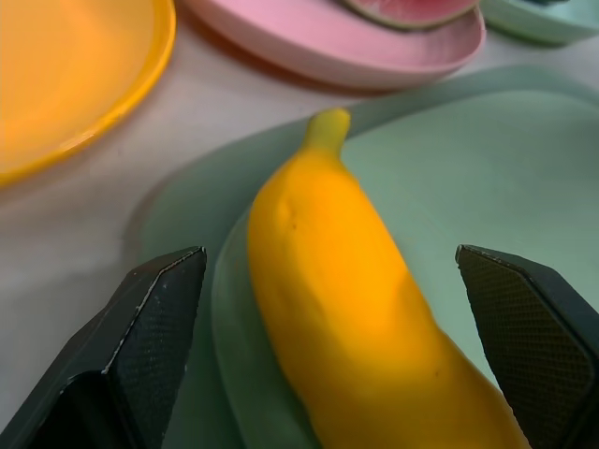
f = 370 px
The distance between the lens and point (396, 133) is 17.3 cm.
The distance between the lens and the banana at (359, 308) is 8.2 cm.
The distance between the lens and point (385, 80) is 16.8 cm.
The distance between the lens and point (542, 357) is 6.8 cm.
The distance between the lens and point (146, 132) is 14.2 cm.
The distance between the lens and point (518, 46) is 25.7 cm.
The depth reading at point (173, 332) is 7.8 cm.
